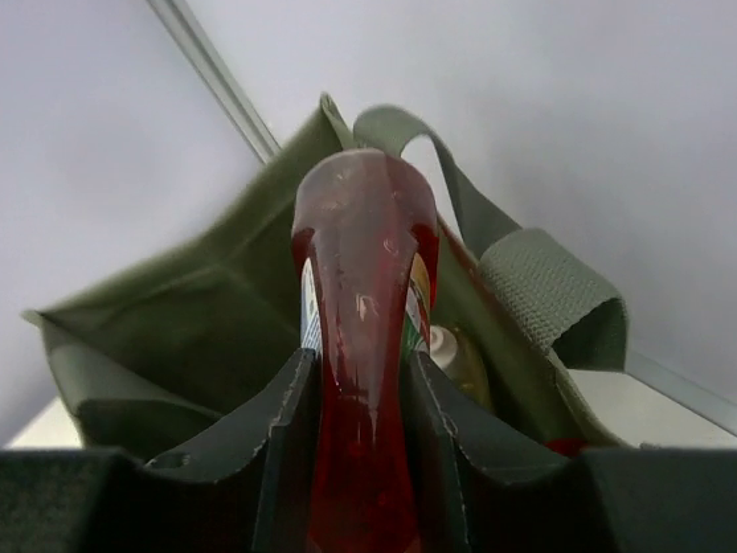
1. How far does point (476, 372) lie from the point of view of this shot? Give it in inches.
Approx. 12.1 in
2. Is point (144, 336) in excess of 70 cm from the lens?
Nope
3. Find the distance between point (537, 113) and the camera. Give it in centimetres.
Approx. 32.0 cm
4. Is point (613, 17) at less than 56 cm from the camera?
Yep
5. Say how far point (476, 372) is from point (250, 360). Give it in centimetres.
Approx. 16.0 cm
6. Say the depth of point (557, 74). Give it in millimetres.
Approx. 287 mm
